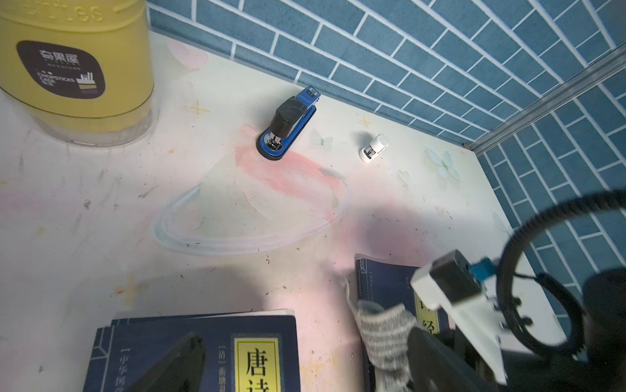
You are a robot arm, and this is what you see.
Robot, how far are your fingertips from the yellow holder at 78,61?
Roughly 21.8 centimeters.
